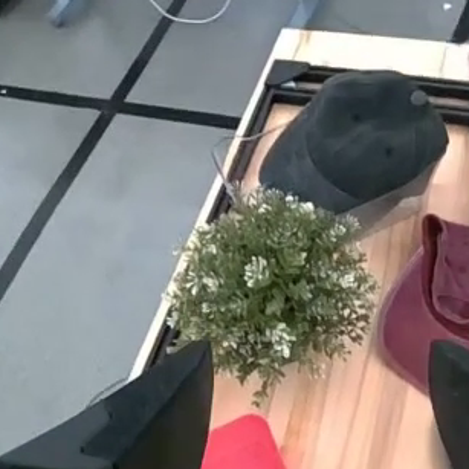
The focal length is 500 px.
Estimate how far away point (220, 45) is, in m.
2.250
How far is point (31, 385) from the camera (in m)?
1.506
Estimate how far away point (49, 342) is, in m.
1.572
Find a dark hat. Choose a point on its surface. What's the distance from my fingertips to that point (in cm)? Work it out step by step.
Where the fingertips would meet: at (324, 366), depth ≈ 11.0 cm
Dark hat: at (355, 138), depth ≈ 57.5 cm
Forward = object depth - fingertip depth = 57.5 - 11.0 = 46.5 cm
Right of the fingertips ≈ 7.8 cm
Down from the fingertips ≈ -18.4 cm
Total distance = sqrt(forward^2 + right^2 + down^2) = sqrt(46.5^2 + 7.8^2 + (-18.4)^2) = 50.6 cm
